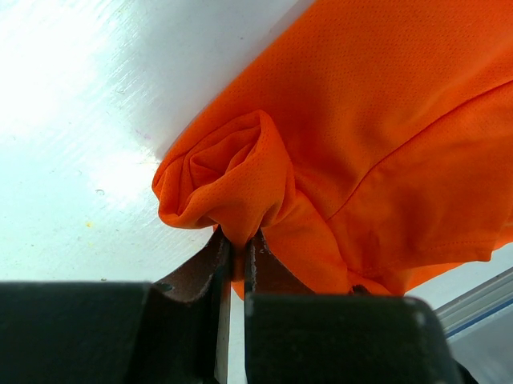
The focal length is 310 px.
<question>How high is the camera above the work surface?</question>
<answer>13.0 centimetres</answer>
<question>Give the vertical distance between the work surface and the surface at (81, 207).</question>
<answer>0.0 centimetres</answer>
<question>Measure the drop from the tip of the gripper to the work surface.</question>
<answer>2.5 centimetres</answer>
